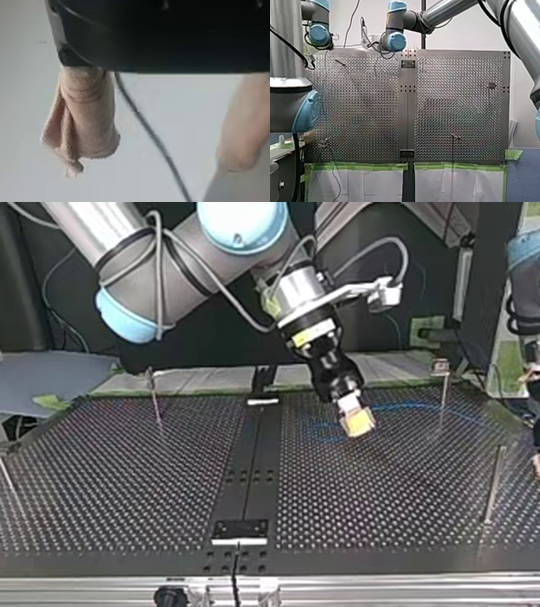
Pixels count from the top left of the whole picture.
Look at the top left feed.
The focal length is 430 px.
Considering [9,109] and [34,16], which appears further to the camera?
[34,16]

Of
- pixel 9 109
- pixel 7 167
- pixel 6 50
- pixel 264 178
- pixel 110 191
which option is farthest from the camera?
pixel 6 50

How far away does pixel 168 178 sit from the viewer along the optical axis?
107.5 cm

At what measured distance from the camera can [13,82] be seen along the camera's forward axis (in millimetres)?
1395

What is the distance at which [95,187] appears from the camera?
1119 mm

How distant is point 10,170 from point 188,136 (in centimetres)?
51.0

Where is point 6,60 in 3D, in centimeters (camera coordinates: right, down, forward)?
(-43.2, -13.7, 146.3)

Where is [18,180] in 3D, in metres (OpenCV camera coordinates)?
(-0.319, 0.218, 1.189)

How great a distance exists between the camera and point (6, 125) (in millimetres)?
1307

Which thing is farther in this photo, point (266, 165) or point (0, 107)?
point (0, 107)

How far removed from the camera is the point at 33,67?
1410 millimetres

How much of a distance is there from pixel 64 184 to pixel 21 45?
0.565 metres

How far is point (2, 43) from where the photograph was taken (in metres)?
1.518

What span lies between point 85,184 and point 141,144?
0.182m

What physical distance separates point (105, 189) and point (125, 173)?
67 mm

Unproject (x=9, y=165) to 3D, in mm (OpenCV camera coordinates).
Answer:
(-355, 184, 1222)

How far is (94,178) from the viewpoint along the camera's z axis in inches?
44.55

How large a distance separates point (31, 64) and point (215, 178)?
1.187 m

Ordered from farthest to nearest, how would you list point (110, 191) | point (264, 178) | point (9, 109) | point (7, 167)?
point (9, 109) → point (7, 167) → point (110, 191) → point (264, 178)

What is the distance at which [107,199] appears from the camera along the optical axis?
3.582 ft

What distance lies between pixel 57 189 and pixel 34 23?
0.656 metres

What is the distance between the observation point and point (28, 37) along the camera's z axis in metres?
1.496

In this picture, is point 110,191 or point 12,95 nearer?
point 110,191
